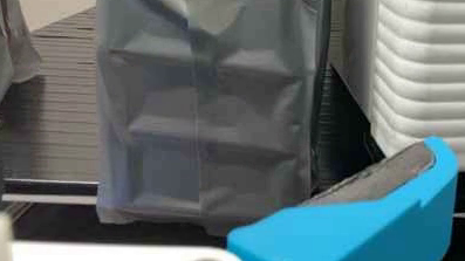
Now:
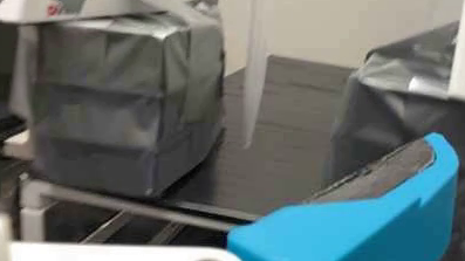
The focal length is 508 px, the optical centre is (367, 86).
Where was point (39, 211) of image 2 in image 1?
out of view
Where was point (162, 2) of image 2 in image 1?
out of view
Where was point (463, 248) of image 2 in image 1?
[303, 175]
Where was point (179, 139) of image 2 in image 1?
out of view
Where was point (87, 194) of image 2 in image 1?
out of view
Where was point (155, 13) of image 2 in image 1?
out of view
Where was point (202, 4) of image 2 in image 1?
out of view
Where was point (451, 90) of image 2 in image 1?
out of view
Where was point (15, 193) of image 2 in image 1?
out of view
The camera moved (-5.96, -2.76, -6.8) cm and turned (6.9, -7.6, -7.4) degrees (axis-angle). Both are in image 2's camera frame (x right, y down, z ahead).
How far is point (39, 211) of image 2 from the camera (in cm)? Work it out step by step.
Same point in image 1: out of view, so can't triangulate
Estimated depth ~ 37.1 cm
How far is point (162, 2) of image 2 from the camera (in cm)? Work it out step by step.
Same point in image 1: out of view, so can't triangulate
Estimated depth ~ 38.4 cm
